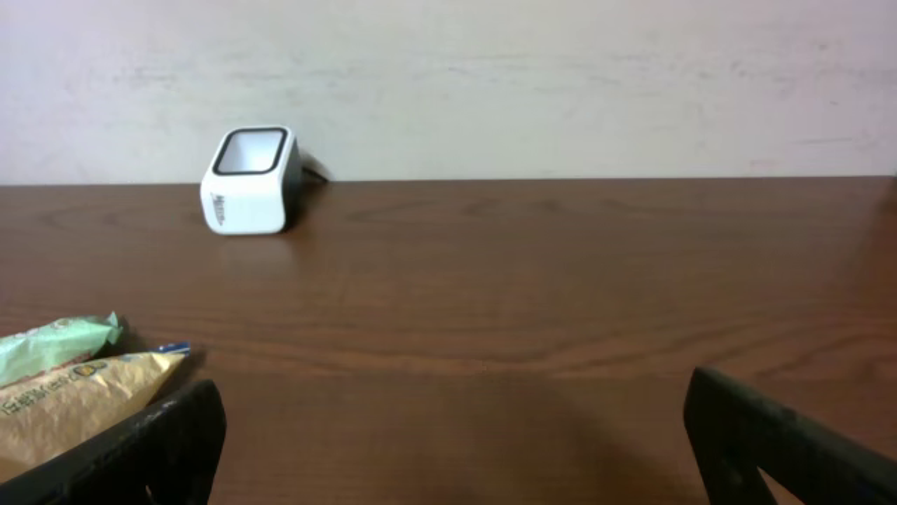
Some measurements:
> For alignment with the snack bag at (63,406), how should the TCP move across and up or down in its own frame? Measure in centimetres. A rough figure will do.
21 centimeters left, then 11 centimeters down
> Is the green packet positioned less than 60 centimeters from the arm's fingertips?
Yes
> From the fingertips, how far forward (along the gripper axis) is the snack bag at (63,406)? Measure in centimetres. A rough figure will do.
Approximately 12 centimeters
